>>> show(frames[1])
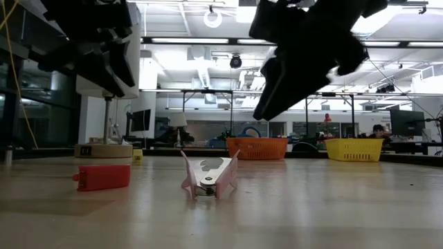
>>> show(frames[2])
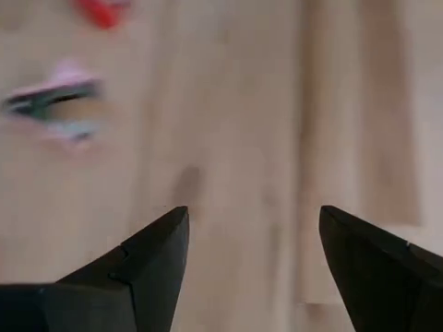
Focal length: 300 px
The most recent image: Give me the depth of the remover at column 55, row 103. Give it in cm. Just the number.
18.6
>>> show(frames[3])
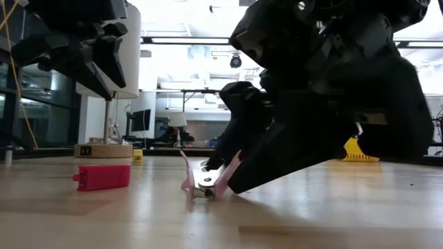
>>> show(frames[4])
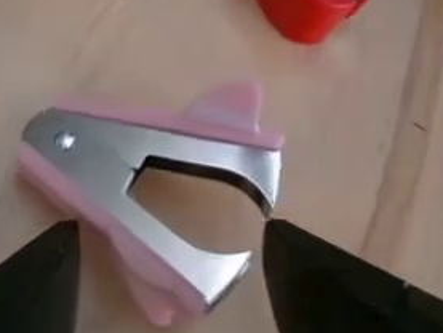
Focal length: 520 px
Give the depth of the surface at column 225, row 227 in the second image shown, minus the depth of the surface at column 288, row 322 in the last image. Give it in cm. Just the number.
8.0
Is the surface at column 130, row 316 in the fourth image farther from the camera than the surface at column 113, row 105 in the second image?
nope
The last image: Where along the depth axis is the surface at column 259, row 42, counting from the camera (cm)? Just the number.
15.0
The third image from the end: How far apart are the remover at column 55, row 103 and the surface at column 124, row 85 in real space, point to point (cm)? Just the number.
4.2
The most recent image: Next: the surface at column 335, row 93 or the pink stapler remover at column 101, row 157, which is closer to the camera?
pink stapler remover at column 101, row 157
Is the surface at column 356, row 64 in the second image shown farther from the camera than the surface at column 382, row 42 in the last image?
yep
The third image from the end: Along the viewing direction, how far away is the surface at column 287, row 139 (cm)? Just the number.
19.5
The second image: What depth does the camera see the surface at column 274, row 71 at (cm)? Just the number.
20.7
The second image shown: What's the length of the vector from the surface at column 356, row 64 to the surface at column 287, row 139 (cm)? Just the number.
8.3
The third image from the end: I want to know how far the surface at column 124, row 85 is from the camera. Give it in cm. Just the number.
19.4
